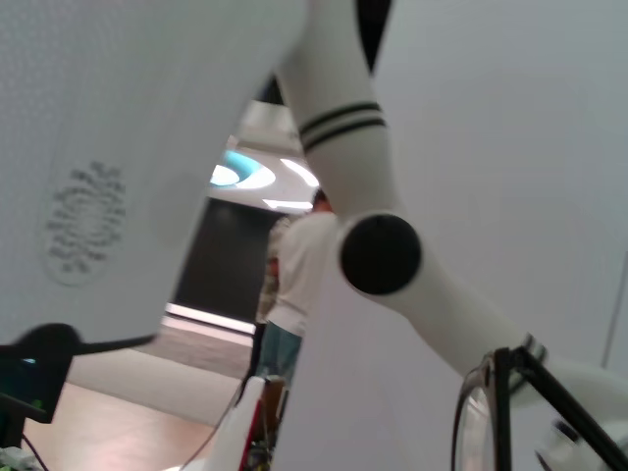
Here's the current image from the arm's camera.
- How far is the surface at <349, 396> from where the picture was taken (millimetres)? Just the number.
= 798
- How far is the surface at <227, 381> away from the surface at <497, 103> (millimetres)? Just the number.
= 3579
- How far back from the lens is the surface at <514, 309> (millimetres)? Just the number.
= 743
